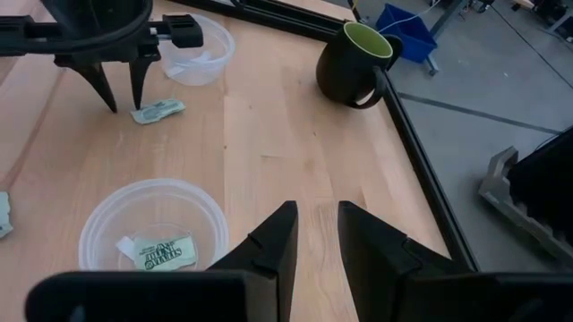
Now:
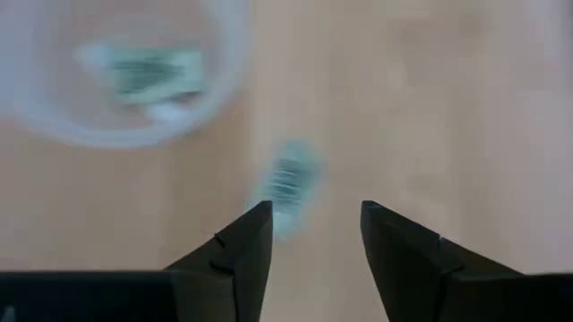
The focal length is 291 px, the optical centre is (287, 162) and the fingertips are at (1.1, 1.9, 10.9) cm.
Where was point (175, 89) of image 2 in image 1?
[176, 265]
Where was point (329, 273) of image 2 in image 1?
out of view
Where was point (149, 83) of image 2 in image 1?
[160, 262]
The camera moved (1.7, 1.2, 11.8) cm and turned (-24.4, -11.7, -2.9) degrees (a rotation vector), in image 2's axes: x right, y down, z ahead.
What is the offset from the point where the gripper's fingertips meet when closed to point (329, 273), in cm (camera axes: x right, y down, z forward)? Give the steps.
Same point in image 1: out of view, so can't triangulate
Depth ≈ 17.3 cm
Right of the camera = (x - centre x) × depth / focal length = (329 - 287) × 17.3 / 291 = 2.5 cm
Down from the camera = (y - centre y) × depth / focal length = (273 - 162) × 17.3 / 291 = 6.6 cm
Offset = (right, down, depth) - fingertips = (2.5, 6.6, 17.3) - (1.1, 1.9, 10.9) = (1.4, 4.7, 6.4) cm
Between the fingers? no
